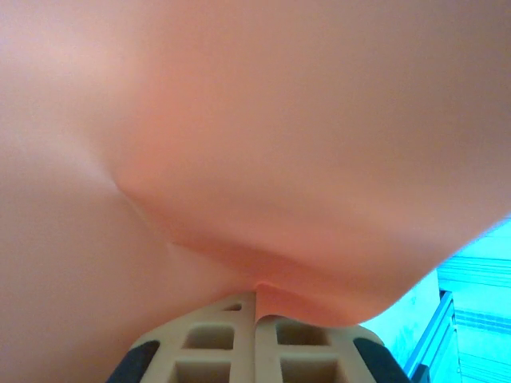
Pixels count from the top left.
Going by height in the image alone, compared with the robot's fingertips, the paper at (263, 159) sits higher.
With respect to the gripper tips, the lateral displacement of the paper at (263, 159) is 2 millimeters right.
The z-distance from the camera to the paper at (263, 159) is 82 millimeters.
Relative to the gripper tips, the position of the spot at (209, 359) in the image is lower.
